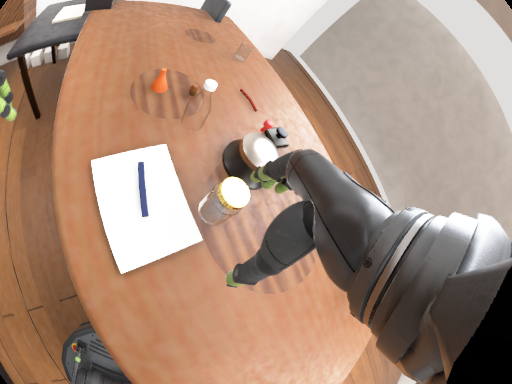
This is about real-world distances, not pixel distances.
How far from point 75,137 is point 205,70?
556 millimetres

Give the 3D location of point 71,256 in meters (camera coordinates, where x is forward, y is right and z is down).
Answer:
(0.234, -0.369, 0.129)

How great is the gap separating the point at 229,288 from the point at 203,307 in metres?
0.078

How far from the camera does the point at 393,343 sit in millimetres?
34

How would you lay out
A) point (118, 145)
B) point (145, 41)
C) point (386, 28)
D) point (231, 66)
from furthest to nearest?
point (386, 28)
point (231, 66)
point (145, 41)
point (118, 145)

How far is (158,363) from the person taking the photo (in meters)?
0.241

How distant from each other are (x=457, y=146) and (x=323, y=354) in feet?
13.751

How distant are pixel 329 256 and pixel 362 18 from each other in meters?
5.203

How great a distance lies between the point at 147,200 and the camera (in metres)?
0.367

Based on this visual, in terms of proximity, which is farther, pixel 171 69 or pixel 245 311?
pixel 171 69

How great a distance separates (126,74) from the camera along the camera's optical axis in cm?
43.9

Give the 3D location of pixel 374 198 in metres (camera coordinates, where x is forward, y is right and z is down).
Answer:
(0.077, 0.056, 0.003)

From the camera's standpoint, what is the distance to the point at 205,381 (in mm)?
267

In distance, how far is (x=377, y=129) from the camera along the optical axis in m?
3.306

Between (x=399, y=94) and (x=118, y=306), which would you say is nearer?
(x=118, y=306)

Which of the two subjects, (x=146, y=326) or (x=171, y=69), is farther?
(x=171, y=69)

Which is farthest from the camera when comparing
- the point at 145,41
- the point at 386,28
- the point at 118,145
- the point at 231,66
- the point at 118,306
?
the point at 386,28

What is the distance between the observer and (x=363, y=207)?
7.2cm

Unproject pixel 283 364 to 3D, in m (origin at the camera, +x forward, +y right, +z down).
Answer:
(0.378, 0.078, 0.491)

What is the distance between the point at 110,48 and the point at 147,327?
91.0cm

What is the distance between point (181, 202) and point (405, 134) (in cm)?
419.9

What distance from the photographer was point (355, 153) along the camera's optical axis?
3.179 m

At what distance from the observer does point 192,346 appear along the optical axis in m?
0.299
